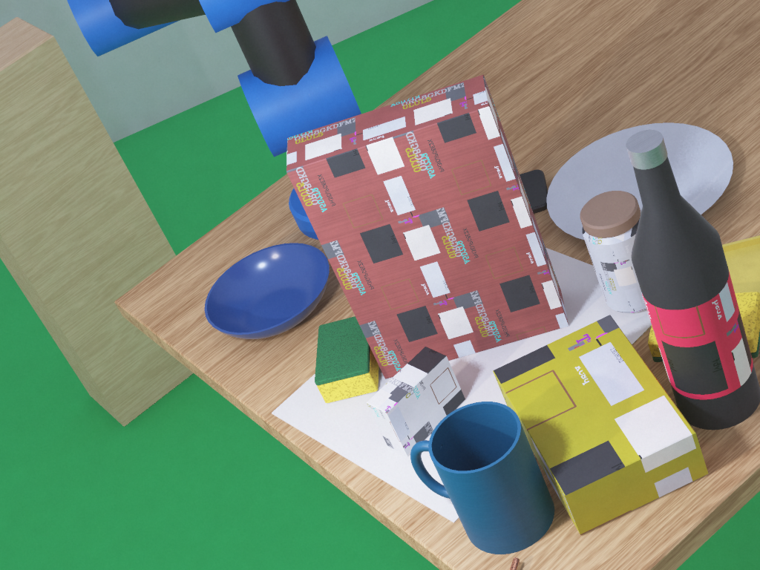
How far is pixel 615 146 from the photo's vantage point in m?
1.71

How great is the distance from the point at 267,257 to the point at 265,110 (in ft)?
0.59

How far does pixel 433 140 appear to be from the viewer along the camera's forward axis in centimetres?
138.0

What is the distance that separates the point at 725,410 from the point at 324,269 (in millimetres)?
529

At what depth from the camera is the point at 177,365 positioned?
3152mm

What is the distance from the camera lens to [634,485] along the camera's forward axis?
1.30m

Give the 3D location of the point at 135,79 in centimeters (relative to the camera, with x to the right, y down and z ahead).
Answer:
(-65.0, -54.7, 399.2)

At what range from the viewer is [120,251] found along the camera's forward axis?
9.761ft

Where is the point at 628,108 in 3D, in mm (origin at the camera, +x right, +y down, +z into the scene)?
(294, -209, 1779)

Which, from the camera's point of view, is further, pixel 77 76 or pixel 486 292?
pixel 77 76

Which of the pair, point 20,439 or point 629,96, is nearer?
point 629,96

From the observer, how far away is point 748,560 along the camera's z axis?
2346 mm

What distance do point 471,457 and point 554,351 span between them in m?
0.14

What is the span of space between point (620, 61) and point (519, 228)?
1.636ft

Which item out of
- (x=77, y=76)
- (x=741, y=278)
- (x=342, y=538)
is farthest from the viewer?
(x=77, y=76)

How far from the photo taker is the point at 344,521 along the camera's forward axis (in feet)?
8.89

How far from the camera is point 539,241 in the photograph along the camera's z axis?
58.25 inches
